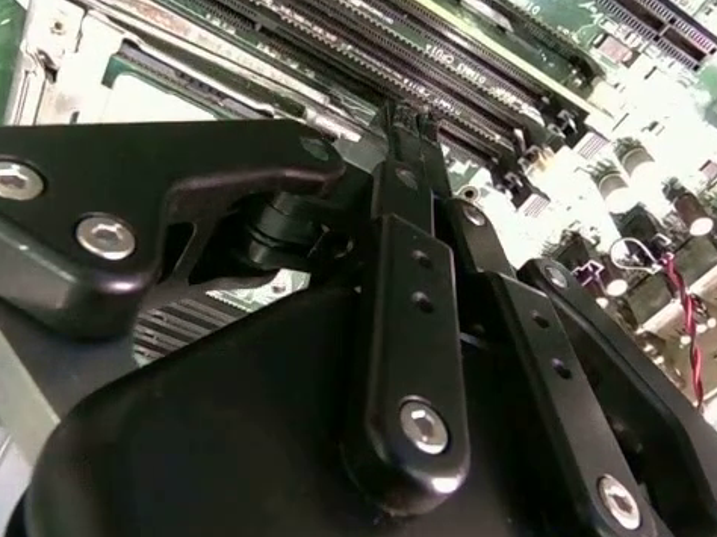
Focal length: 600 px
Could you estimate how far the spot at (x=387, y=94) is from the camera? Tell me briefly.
15.3 centimetres or so.
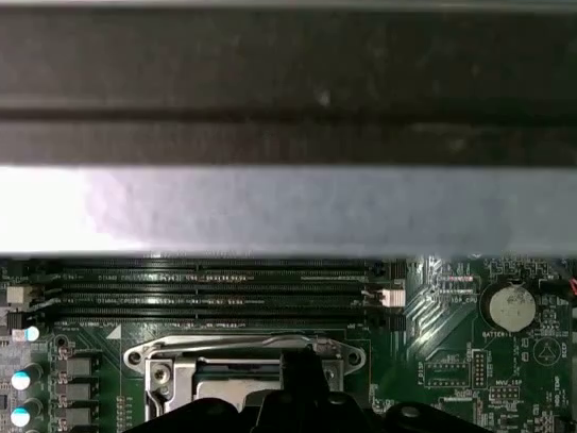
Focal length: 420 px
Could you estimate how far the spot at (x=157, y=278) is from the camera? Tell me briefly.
17.7 centimetres or so.
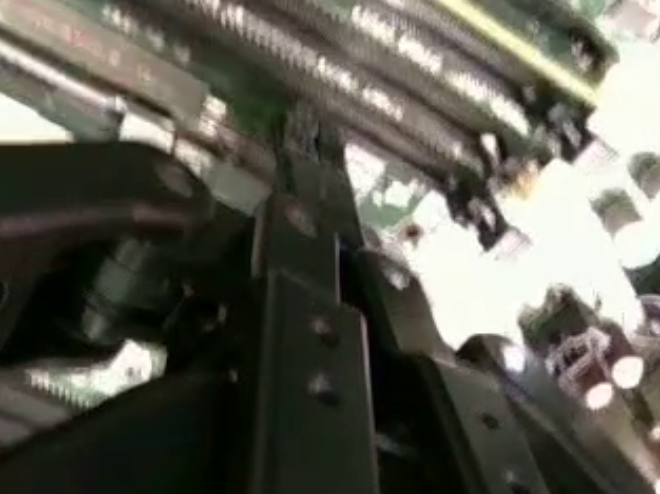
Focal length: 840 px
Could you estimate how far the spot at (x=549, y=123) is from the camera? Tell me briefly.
14.2 centimetres or so.
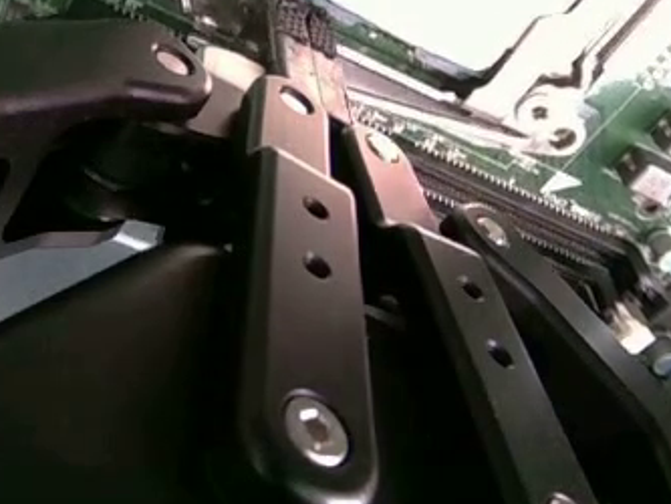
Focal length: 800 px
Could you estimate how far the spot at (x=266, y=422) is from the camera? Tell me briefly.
6.8 centimetres or so.
